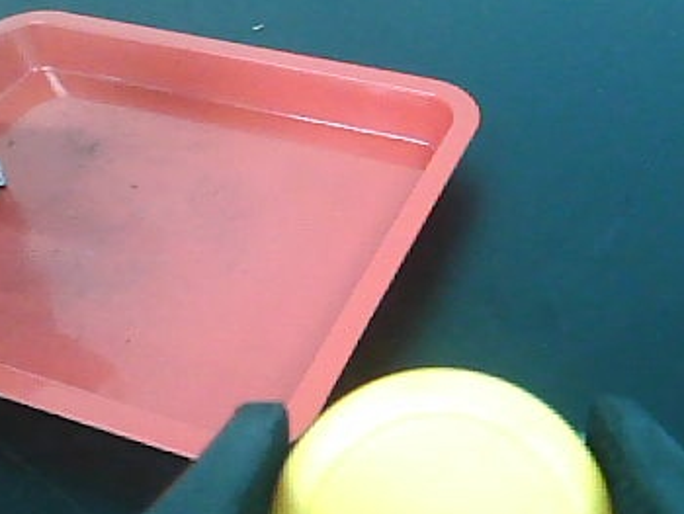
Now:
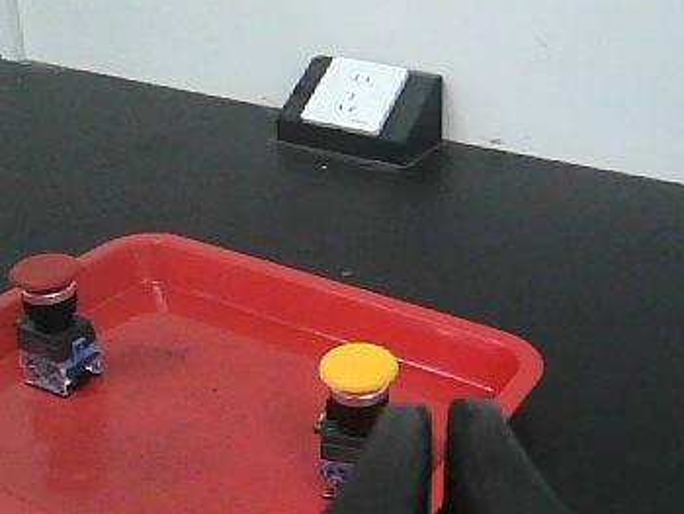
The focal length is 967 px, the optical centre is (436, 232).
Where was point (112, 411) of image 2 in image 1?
[28, 226]
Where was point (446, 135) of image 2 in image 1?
out of view
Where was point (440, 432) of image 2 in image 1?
on the gripper
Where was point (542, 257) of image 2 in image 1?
out of view
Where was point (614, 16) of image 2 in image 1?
out of view
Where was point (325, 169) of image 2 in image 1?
out of view
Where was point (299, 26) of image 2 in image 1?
out of view
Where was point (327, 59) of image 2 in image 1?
out of view
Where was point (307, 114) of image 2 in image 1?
out of view
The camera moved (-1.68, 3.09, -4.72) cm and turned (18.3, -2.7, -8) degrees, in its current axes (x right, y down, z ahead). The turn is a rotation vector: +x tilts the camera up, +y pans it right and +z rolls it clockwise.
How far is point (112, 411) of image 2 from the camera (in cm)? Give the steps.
In image 1: (28, 226)
Lens distortion: small
Without the rotation = (28, 226) rotated by (-18.3, 2.7, 8) degrees = (48, 485)
Shift in y = 485 - 411 = 74 px
Pixels from centre = 485 - 232 = 253 px
Depth = (focal length * move down - pixels from centre * move ahead) / shift = (967 * 3.09 - 253 * (-4.72)) / 74 = (2988.03 - (-1194.16)) / 74 = 4182.19 / 74 = 56.5 cm
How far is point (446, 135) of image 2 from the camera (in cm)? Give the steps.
In image 1: out of view, so can't triangulate
Depth ≈ 99.2 cm
